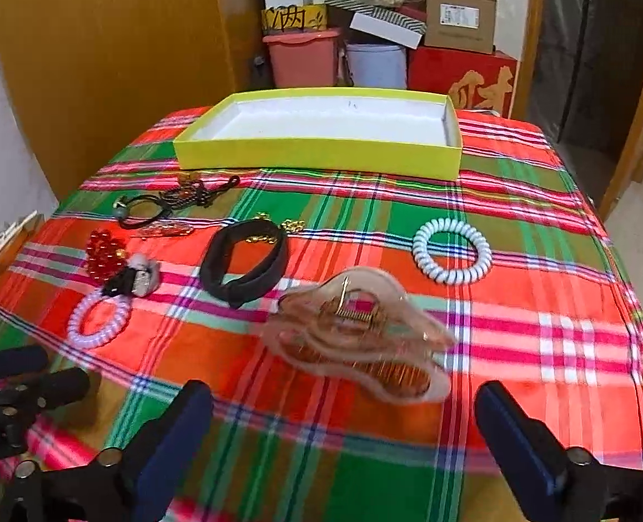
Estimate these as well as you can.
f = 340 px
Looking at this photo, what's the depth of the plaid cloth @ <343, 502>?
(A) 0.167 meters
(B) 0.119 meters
B

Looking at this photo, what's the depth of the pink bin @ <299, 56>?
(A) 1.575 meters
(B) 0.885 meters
B

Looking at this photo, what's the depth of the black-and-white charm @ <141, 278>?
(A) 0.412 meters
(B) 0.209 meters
B

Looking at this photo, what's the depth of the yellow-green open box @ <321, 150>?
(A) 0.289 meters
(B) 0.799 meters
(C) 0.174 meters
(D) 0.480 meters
A

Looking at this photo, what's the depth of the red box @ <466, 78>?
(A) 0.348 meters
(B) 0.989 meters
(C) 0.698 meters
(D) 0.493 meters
B

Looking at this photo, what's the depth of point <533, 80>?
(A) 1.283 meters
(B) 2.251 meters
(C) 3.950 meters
A

